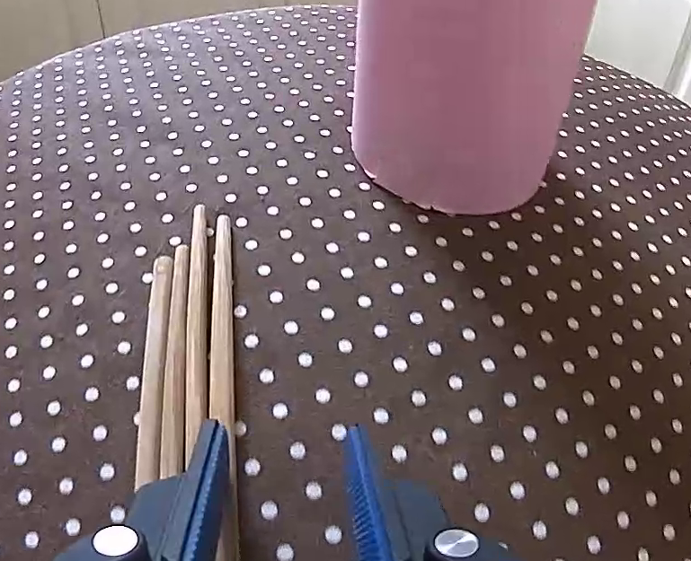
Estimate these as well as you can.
Input: For the surface at [677, 65] and the surface at [649, 460], whose distance to the camera is larger?
Output: surface at [677, 65]
Input: Can you tell how far the surface at [167, 328] is from the camera (cm)?
Output: 16
Input: Tell me how far into the scene the surface at [516, 86] sits, measured from the camera. I need it in cm.
Output: 16
Input: between the surface at [135, 229] and the surface at [34, 42] which is further from camera
Output: surface at [34, 42]
Input: what is distance between the surface at [677, 65] and the surface at [167, 328]
I need it in cm.
Output: 109
Input: Estimate the true distance between the surface at [135, 229] and the surface at [516, 86]. I need it in cm.
Output: 14
Input: is the surface at [342, 269] further away than 40 centimetres from cam
(Y/N)
Output: N
